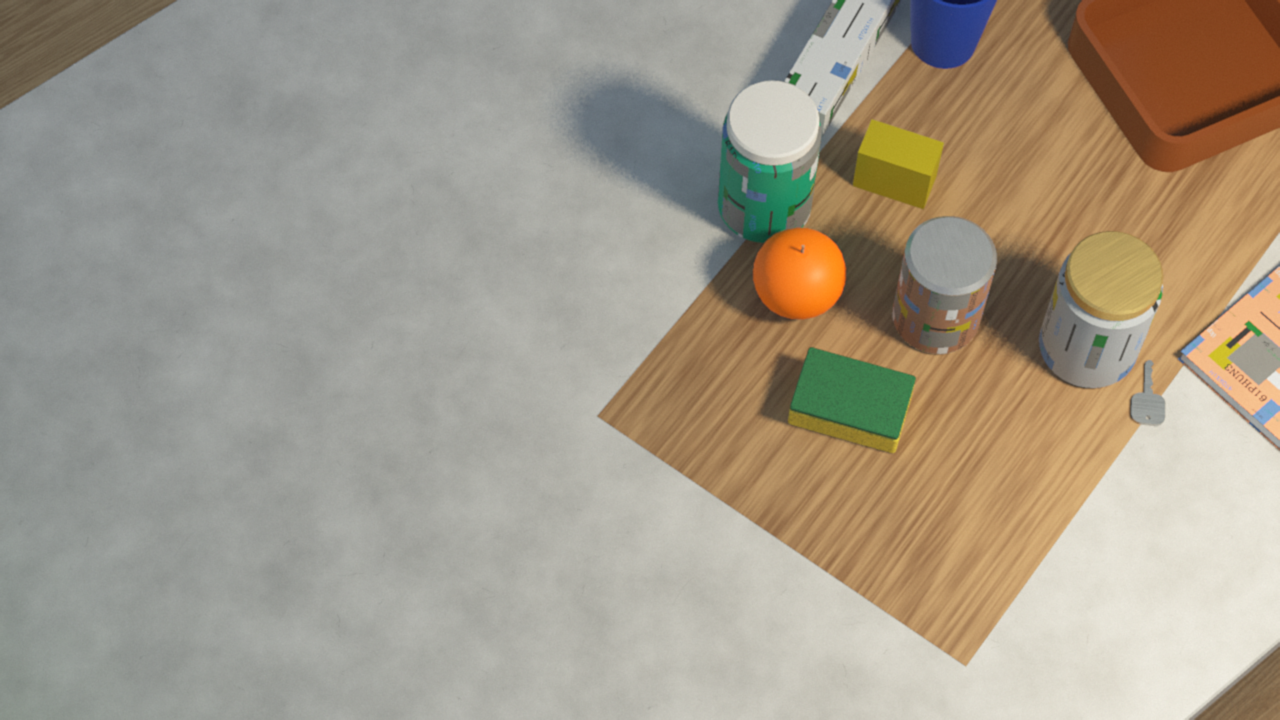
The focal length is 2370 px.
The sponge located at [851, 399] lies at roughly 6 feet from the camera.
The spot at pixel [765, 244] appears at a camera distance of 6 feet.
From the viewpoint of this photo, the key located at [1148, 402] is 6 feet away.
